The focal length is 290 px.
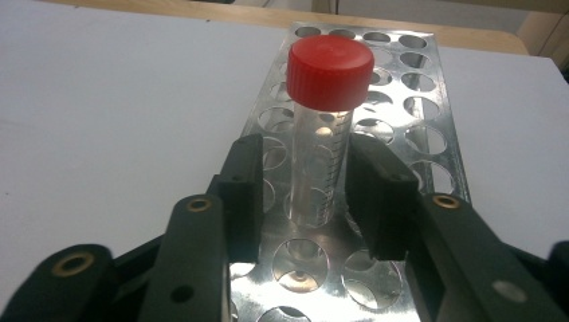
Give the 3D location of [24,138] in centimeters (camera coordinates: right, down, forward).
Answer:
(-21.5, -1.8, 24.1)

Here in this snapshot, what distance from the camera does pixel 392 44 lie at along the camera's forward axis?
7.56 inches

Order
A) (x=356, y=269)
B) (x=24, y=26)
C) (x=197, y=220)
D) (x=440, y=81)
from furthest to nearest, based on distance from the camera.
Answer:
1. (x=24, y=26)
2. (x=440, y=81)
3. (x=356, y=269)
4. (x=197, y=220)

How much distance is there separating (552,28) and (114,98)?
1677mm

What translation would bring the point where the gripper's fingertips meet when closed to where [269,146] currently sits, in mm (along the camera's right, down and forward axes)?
(-15, -13, 14)

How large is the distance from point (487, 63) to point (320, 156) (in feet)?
1.080

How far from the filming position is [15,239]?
18.3 centimetres

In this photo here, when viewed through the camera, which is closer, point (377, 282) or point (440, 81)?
point (377, 282)

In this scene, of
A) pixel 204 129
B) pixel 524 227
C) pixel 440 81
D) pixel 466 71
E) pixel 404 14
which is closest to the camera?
pixel 440 81

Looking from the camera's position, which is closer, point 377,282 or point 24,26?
point 377,282

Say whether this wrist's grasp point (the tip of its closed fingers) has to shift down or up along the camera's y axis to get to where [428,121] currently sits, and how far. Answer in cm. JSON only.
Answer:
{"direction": "up", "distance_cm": 2.6}

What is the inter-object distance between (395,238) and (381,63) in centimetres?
13.1

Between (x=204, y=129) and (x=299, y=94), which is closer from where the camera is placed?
(x=299, y=94)

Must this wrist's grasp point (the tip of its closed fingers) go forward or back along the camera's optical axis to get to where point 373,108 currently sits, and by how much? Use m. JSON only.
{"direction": "forward", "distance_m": 0.038}

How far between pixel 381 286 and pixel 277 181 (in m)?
0.049

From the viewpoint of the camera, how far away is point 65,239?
183 millimetres

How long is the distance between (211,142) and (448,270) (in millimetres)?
204

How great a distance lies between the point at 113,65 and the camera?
311mm

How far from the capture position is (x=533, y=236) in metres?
0.184

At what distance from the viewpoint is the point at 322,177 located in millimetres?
86

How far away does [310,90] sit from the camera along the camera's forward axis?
6.5 cm

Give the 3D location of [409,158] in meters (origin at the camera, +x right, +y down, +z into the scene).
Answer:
(0.050, -0.001, 0.116)

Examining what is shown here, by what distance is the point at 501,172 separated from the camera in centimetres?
21.8

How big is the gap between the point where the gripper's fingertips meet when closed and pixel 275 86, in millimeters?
74

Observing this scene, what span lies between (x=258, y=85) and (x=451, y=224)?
0.809 feet

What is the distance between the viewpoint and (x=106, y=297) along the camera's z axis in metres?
0.054

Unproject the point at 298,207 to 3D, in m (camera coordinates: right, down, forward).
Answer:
(0.005, 0.015, 0.094)
